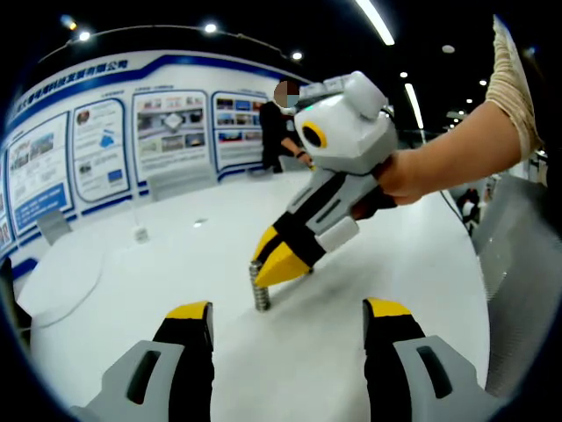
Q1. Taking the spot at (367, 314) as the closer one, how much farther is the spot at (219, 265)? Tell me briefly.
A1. Depth difference is 176 mm.

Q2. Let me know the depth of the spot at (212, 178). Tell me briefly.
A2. 1086 mm, roughly.

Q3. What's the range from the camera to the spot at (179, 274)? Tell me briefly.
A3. 239 mm.

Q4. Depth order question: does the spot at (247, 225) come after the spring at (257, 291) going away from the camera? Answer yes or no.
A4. yes

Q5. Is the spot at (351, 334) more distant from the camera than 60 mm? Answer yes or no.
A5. yes

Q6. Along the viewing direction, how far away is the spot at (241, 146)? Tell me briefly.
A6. 2365 mm or so.

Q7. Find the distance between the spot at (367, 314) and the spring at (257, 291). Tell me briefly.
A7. Close to 111 mm.

